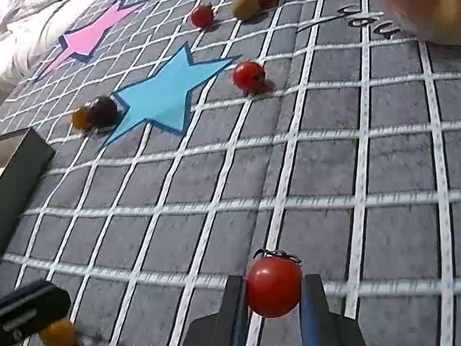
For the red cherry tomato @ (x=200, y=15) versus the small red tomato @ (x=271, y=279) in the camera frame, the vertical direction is up.
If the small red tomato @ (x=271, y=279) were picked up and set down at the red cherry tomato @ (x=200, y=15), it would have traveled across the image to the left.
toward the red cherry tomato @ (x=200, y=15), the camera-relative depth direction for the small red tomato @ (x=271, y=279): farther
